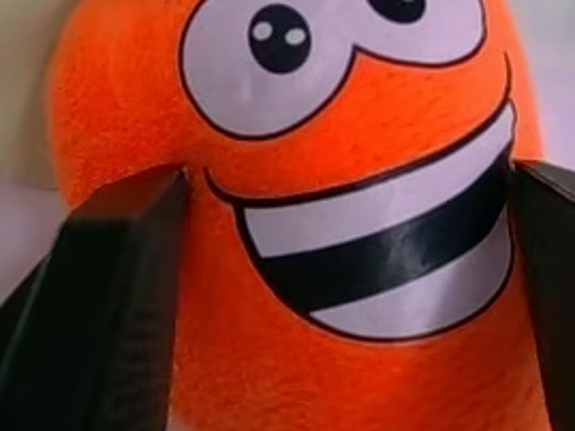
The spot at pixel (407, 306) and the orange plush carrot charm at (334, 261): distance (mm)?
Somewhere around 9 millimetres.
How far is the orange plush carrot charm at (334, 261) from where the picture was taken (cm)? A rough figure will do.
The camera is 9 centimetres from the orange plush carrot charm at (334, 261).
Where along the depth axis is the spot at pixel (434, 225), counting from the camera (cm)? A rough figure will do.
Somewhere near 9 centimetres.
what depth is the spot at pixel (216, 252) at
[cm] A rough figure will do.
Approximately 10 centimetres.
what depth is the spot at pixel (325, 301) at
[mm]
Maybe 93 millimetres.
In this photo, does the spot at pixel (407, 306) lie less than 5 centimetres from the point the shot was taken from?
No
